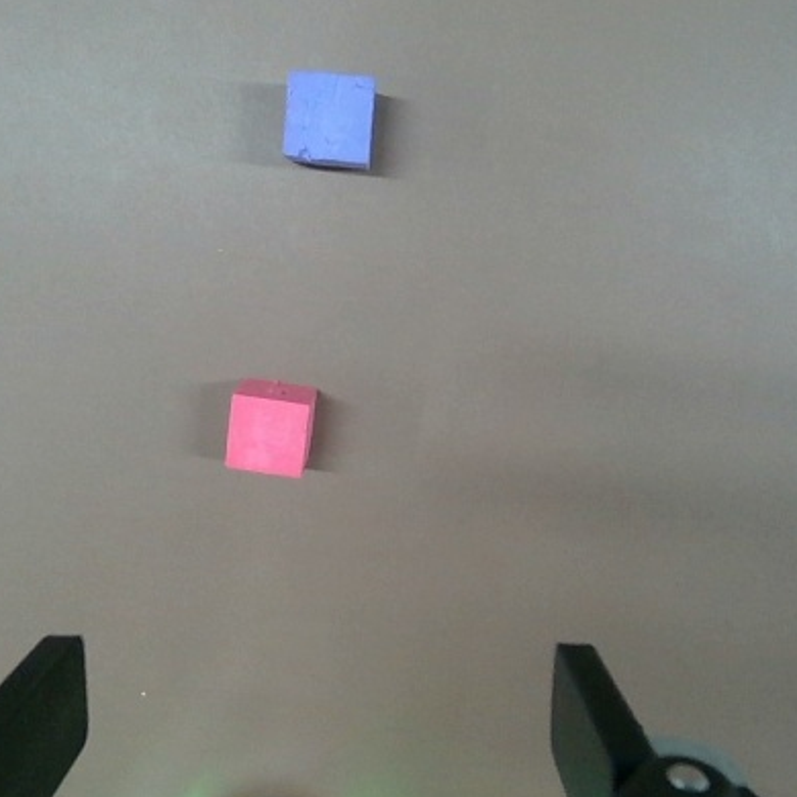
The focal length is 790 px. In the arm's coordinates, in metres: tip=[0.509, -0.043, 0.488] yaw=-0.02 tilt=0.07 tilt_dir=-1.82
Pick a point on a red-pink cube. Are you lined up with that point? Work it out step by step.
Red-pink cube: pixel (270, 426)
Going straight down, the gripper lands at: (367, 369)
Gap right in the image ≈ -0.073 m
Gap up in the image ≈ -0.034 m
Image right, in the arm's axes = (cos(yaw), sin(yaw)) = (cos(-0.02), sin(-0.02)) = (1.000, -0.020)
Image up, in the arm's axes = (-sin(yaw), cos(yaw)) = (0.020, 1.000)
Move = gap right * image right + gap up * image up = -0.073 * (1.000, -0.020) + (-0.034) * (0.020, 1.000) = (-0.074, -0.033) m
Target = tip + move = (0.509, -0.043) + (-0.074, -0.033) = (0.435, -0.076) m
Distance to move = sqrt((-0.074)^2 + (-0.033)^2) = 0.081 m
Lined up (within 0.02 m)? 0.081 >= 0.02, so no
